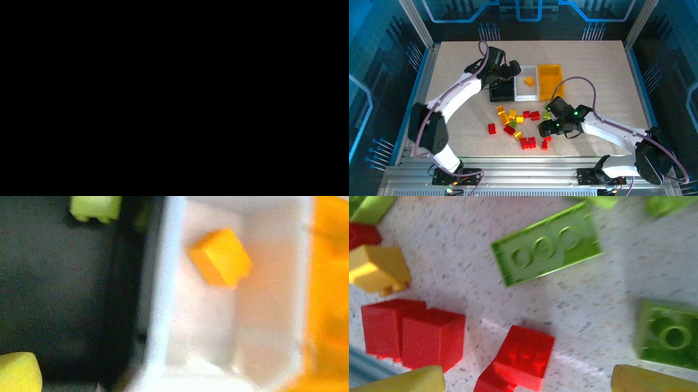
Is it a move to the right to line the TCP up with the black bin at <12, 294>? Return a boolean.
False
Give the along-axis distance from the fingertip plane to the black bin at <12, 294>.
11.2 centimeters.
